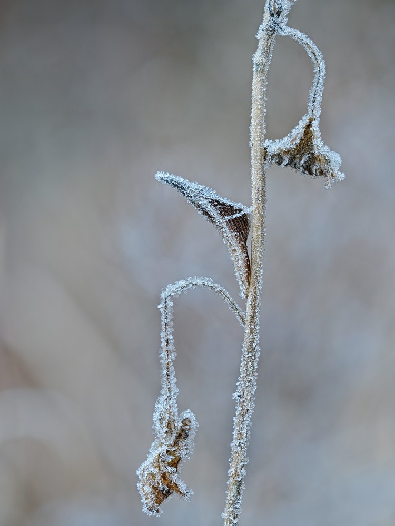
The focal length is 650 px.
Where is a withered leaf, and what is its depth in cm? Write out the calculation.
Pixel: (220, 219)
Edge pixels: (163, 172), (249, 276)
Apparent size = √((249 − 163)² + (276 − 172)²) = 135 px
True size ≈ 2.9 cm
Distance from the camera = focal length × true size ÷ apparent size = 650 × 2.9 ÷ 135 = 14.0 cm
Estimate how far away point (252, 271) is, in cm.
13.8
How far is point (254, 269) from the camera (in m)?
0.14
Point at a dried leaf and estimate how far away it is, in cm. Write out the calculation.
Pixel: (307, 130)
Edge pixels: (304, 33), (307, 174)
Apparent size = √((307 − 304)² + (174 − 33)²) = 141 px
True size ≈ 3.0 cm
Distance from the camera = focal length × true size ÷ apparent size = 650 × 3.0 ÷ 141 = 13.8 cm
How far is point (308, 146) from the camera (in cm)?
13.7
